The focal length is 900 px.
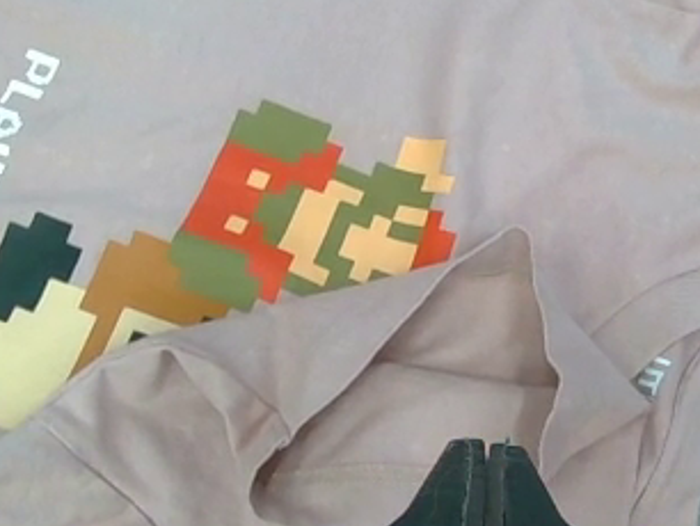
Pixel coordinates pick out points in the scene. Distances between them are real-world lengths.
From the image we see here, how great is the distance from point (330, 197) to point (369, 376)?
7.6cm

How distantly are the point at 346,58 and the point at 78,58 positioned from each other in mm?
102

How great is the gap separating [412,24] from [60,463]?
21.0cm

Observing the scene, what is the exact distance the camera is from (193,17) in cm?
37.7

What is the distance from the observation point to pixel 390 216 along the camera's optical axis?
1.134ft

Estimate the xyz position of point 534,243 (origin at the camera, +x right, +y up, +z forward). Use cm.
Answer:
(6.9, 0.7, 33.2)

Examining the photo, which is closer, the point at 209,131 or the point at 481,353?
the point at 481,353

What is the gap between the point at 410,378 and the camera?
0.308 m

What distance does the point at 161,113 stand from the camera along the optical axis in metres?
0.364

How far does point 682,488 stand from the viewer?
300 mm

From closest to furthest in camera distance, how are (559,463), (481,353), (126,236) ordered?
(559,463)
(481,353)
(126,236)

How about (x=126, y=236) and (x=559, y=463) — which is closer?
(x=559, y=463)

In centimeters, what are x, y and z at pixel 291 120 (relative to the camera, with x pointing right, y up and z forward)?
(-2.1, 5.4, 36.0)

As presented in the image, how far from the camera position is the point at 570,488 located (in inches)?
11.73

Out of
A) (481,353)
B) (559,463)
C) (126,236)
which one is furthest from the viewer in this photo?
(126,236)

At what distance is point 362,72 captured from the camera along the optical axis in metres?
0.365

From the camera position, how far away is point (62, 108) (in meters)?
0.366

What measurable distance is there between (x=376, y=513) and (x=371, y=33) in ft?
0.623

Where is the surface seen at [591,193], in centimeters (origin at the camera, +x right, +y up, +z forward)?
(9.2, 2.7, 33.6)

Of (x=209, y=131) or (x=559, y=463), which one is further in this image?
(x=209, y=131)

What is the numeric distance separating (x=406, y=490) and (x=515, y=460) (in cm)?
16.9

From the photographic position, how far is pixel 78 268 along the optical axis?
344 mm

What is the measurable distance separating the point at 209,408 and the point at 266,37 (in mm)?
149
